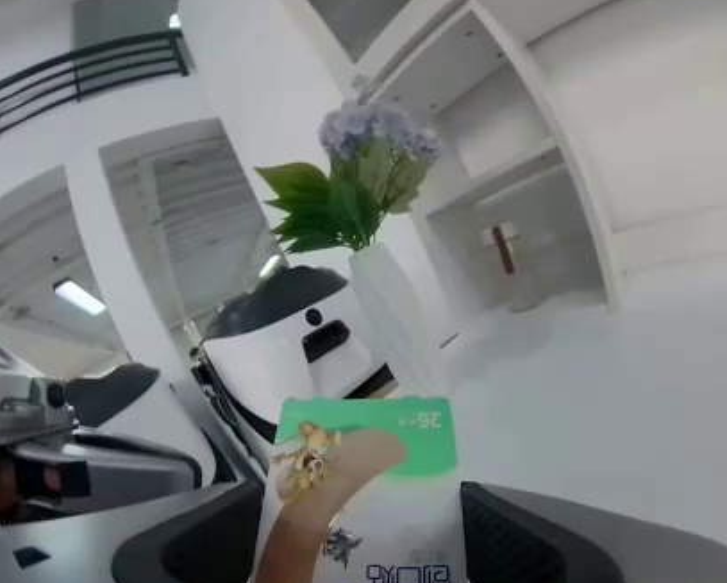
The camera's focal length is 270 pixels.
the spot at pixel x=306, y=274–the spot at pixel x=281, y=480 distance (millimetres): 778
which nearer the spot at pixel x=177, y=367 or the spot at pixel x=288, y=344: spot at pixel x=288, y=344
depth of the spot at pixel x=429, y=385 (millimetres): 305
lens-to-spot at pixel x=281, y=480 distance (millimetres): 74
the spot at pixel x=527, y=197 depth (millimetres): 556
